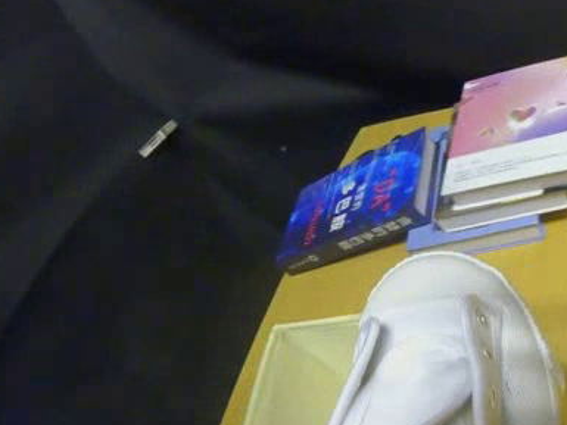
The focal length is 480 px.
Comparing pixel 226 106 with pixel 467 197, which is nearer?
pixel 467 197

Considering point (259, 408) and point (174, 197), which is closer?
point (259, 408)

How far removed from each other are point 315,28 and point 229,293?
70.2cm

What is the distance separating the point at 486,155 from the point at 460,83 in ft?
1.119

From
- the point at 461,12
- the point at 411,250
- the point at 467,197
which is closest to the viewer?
the point at 467,197

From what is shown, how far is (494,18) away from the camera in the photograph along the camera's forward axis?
0.644 m

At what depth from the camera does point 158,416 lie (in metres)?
0.990

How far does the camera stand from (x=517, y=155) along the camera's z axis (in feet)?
1.535

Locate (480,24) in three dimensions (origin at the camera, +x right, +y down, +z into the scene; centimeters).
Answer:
(27.8, -34.8, 66.5)

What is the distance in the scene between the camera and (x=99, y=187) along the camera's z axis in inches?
40.74

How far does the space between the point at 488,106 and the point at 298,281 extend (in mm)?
399

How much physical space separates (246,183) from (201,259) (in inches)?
9.23

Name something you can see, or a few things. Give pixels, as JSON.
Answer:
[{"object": "white shoe", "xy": [433, 372]}]

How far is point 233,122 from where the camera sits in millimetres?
1107

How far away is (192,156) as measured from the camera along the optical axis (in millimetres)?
1167

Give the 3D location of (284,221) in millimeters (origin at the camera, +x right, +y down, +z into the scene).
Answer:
(3, 25, 1245)

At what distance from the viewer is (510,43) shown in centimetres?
66.6

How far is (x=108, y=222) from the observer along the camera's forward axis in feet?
3.392
